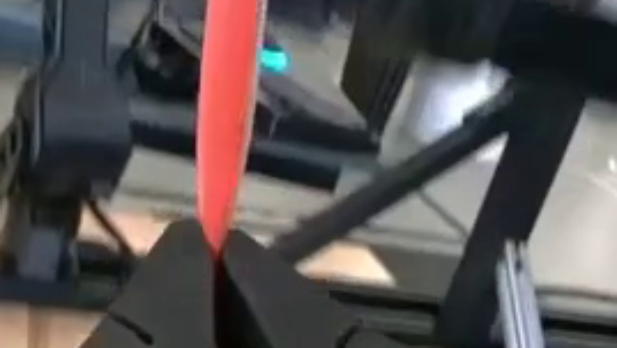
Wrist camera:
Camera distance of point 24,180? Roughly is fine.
Approx. 49 cm.
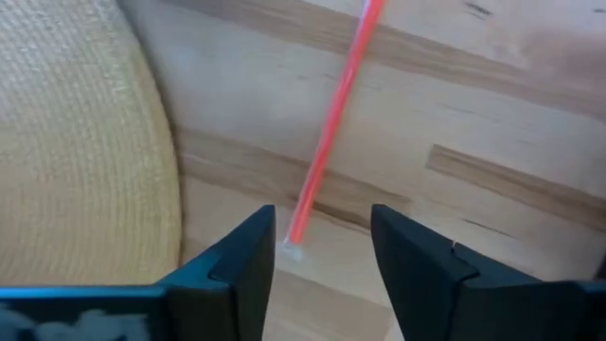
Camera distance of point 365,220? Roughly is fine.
Approx. 16 cm.
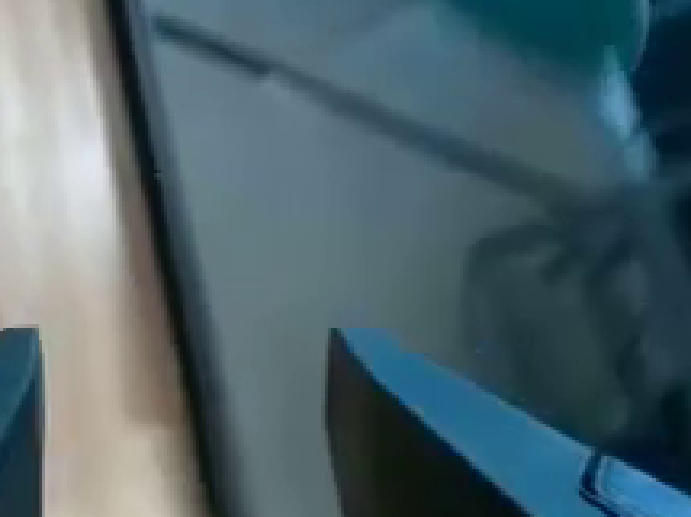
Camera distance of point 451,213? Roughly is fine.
Approx. 334 cm.
